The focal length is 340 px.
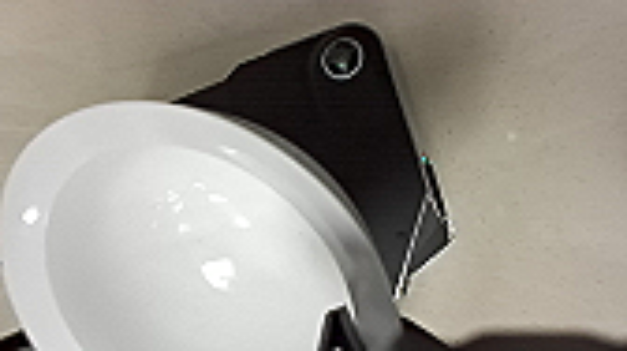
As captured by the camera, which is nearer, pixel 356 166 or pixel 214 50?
pixel 356 166

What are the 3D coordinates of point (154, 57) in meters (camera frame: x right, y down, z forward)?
(-0.395, -0.295, 0.844)

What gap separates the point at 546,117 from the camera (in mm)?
634

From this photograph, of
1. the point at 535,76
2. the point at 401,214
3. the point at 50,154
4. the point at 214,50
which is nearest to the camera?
the point at 50,154

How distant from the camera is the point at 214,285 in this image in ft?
0.581

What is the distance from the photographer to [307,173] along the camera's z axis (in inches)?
6.71

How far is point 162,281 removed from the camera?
0.176m

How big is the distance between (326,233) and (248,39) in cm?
72.9

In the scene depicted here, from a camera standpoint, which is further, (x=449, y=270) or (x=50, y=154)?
(x=449, y=270)

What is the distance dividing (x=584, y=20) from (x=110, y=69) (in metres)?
1.064

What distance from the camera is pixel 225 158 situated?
0.551ft

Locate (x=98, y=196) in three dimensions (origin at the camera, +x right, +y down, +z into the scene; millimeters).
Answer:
(-105, 10, 165)

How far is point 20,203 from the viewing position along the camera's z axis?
157 mm

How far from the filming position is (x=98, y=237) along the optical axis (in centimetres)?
17.0

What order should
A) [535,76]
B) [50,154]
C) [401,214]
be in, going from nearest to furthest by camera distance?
[50,154], [401,214], [535,76]

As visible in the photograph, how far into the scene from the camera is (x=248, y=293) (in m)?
0.175

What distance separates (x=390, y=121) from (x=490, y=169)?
1.167 ft

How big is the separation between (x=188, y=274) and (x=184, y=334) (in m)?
0.030

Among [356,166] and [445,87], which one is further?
[445,87]

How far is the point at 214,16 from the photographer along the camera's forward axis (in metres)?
0.809

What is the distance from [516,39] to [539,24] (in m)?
0.049

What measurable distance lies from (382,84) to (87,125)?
1.097 feet

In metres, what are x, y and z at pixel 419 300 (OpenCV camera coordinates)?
(0.233, 0.274, 0.735)
